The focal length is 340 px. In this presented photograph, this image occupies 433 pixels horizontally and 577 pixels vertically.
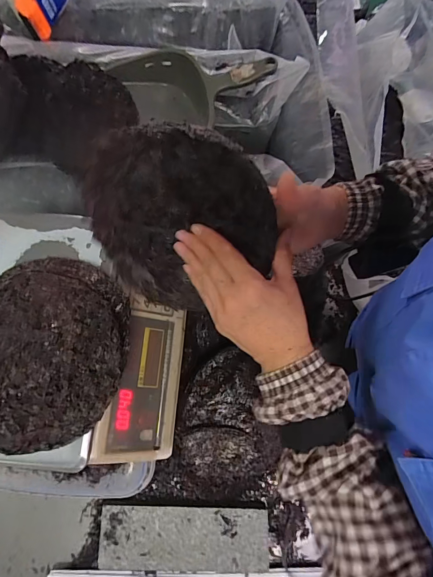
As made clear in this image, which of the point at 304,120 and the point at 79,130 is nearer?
the point at 79,130

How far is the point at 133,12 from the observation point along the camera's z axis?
717 millimetres

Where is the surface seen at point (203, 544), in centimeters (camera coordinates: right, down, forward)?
(-2.2, 44.8, 60.1)

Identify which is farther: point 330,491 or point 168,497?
point 168,497

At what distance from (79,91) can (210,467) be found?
0.663m

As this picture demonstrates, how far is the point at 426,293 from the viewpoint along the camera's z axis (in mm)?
241

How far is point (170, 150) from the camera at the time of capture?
0.955 feet

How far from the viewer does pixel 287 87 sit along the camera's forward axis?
0.617 m

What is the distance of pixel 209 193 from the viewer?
0.310 metres

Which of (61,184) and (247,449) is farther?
(61,184)

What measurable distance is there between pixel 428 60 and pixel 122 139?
1509 mm

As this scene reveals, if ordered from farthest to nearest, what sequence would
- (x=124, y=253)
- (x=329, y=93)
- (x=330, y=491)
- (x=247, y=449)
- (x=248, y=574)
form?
(x=329, y=93) > (x=248, y=574) > (x=247, y=449) > (x=124, y=253) > (x=330, y=491)

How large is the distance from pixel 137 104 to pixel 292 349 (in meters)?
0.540

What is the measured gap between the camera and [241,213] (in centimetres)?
31.0

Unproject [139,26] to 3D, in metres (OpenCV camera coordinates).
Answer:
(-0.161, -0.549, 0.719)

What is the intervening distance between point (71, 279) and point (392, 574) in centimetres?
40.5

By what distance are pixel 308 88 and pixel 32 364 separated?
68.3cm

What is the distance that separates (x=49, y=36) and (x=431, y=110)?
1322mm

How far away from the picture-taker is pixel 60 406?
37.6 cm

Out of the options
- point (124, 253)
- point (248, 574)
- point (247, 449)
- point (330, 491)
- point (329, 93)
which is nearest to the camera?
point (330, 491)

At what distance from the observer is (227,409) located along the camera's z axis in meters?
0.539

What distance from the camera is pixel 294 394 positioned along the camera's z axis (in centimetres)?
29.5

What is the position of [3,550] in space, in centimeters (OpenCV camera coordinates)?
(-39.3, 48.3, 63.1)
